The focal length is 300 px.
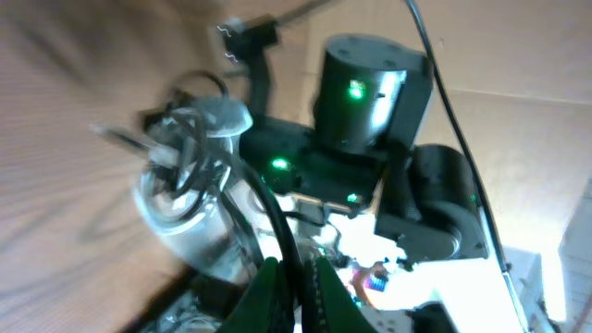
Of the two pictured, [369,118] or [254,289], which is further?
[369,118]

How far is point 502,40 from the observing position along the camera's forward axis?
71.9 cm

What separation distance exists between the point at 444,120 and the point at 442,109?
0.102ft

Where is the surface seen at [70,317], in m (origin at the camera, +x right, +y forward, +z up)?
(-0.240, 0.313, -0.159)

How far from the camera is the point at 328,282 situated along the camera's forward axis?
74 mm

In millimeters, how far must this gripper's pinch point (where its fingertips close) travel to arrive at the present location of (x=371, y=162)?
129

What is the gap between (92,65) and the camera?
283 millimetres

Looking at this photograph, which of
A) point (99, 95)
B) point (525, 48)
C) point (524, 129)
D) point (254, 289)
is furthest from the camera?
point (524, 129)

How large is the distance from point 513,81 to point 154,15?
803 millimetres

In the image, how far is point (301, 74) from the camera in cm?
88.6

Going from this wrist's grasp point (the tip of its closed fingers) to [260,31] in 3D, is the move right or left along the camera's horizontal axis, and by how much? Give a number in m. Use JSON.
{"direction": "left", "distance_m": 0.028}

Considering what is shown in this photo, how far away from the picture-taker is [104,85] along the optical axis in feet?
0.98

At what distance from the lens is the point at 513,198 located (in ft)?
2.68

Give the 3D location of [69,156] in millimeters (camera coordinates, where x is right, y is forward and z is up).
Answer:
(-215, 280, 10)

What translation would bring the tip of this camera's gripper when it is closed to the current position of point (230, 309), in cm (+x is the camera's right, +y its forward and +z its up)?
(-10.5, 37.5, -19.0)

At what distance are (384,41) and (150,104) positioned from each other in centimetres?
29.1

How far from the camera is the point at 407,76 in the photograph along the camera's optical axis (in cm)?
16.4

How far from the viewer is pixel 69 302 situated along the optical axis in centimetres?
30.9

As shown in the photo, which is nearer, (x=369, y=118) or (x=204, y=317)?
(x=369, y=118)

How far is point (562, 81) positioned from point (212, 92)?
801 mm

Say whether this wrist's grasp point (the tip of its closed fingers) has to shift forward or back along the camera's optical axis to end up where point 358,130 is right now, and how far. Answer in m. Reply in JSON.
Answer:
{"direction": "forward", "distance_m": 0.089}

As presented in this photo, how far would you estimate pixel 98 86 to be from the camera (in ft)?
0.96

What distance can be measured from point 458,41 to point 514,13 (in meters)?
0.12

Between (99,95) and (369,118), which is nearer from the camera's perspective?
(369,118)

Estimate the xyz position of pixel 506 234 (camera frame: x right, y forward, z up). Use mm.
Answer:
(594, 849, -192)

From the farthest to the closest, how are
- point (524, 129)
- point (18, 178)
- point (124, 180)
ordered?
point (524, 129), point (124, 180), point (18, 178)

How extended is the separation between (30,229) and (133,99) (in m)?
0.16
